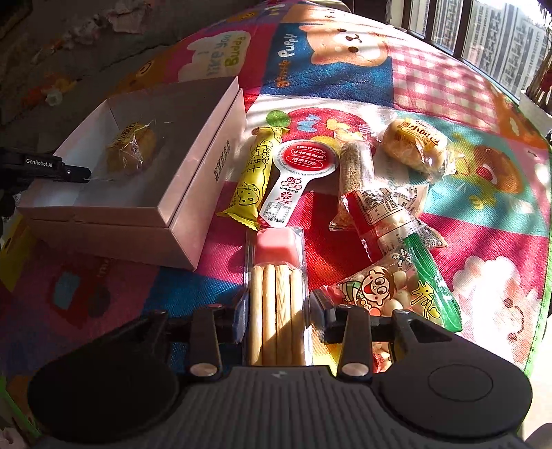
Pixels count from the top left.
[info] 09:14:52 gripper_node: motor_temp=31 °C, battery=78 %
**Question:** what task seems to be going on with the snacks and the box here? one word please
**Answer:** packing

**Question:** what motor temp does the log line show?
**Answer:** the log line shows a motor temp of 31 °c.

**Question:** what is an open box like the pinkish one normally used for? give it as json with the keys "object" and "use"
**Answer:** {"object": "open box", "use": "holding or storing things"}

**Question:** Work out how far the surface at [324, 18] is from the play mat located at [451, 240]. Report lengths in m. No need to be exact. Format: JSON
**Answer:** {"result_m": 0.47}

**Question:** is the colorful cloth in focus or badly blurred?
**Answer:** mostly in focus

